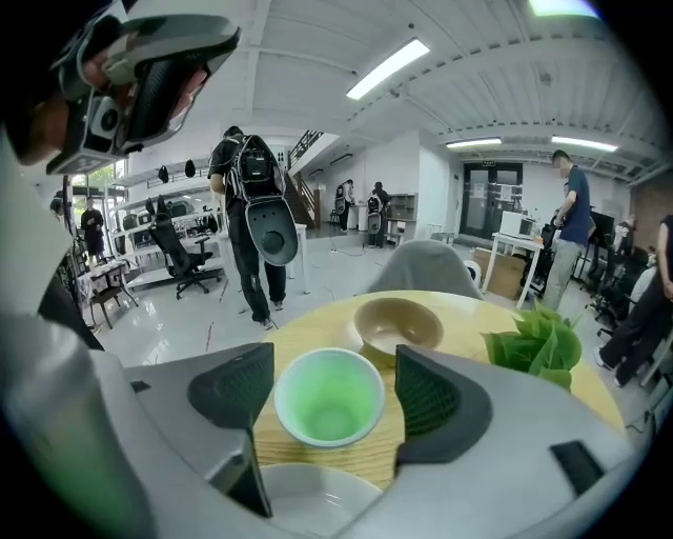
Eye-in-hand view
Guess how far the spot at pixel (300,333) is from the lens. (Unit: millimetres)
Approx. 261 millimetres.
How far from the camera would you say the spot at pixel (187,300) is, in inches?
Approx. 62.9 inches.
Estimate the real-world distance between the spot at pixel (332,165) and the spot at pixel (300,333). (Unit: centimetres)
Approx. 670.3 centimetres.
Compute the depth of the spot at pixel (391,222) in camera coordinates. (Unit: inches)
Approx. 149.8 inches.
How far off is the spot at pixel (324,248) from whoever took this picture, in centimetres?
Approx. 359.1 centimetres.
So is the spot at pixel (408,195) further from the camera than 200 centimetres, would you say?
Yes.
